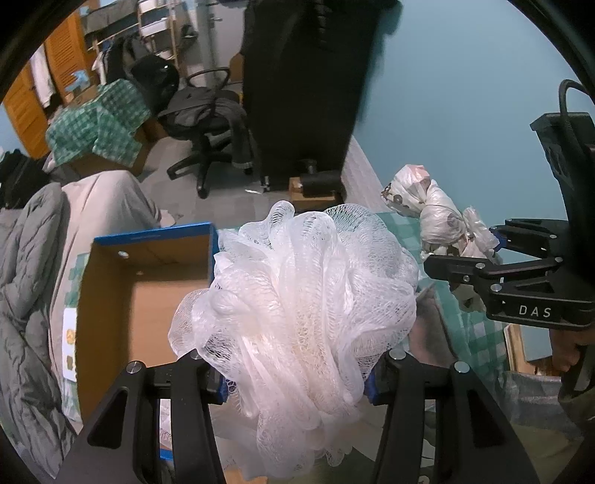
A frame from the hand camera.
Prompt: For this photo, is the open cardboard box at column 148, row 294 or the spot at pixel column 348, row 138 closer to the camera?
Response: open cardboard box at column 148, row 294

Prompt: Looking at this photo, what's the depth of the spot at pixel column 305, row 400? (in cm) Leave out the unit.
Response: 6.8

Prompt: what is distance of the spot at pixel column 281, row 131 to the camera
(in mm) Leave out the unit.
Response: 953

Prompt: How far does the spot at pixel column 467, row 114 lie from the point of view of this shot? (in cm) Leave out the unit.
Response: 35.5

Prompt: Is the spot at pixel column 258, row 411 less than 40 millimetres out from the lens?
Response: no

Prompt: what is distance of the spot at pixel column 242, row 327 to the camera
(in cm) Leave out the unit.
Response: 7.7

